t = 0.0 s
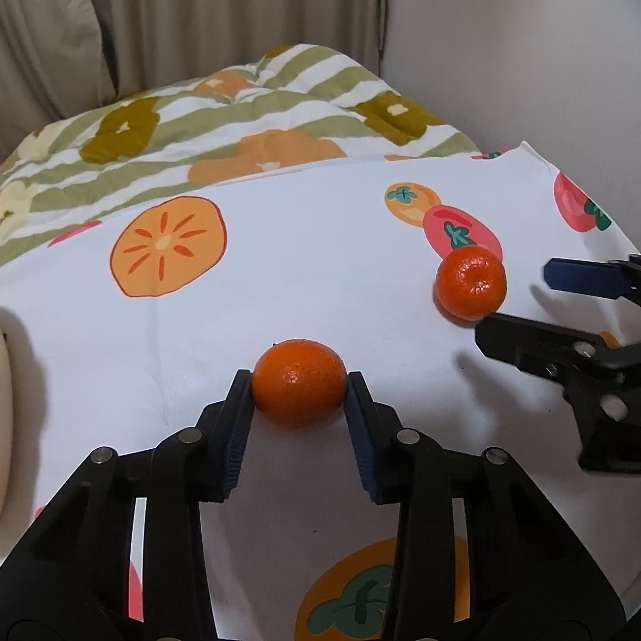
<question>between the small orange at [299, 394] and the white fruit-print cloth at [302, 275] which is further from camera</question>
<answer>Comparing the small orange at [299, 394] with the white fruit-print cloth at [302, 275], the object at greater depth is the white fruit-print cloth.</answer>
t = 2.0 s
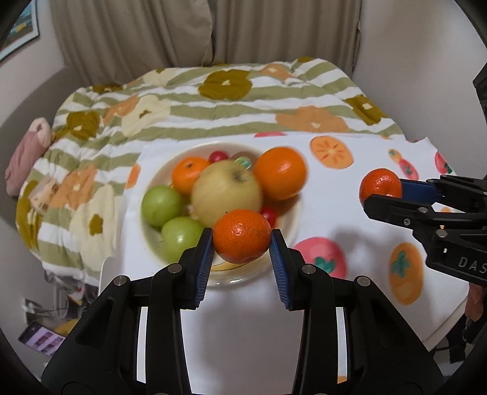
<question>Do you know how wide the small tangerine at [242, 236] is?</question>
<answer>For the small tangerine at [242, 236], the width is 35 mm.</answer>
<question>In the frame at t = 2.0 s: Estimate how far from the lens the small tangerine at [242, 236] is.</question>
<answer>The camera's distance to the small tangerine at [242, 236] comes out to 102 mm.</answer>
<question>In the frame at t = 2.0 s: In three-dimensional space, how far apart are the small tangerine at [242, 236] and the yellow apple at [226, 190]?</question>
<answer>Measured in 3D, the distance from the small tangerine at [242, 236] to the yellow apple at [226, 190] is 65 mm.</answer>
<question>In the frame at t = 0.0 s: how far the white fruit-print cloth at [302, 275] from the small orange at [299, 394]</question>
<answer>Taking depth into account, the white fruit-print cloth at [302, 275] and the small orange at [299, 394] are 77 mm apart.</answer>
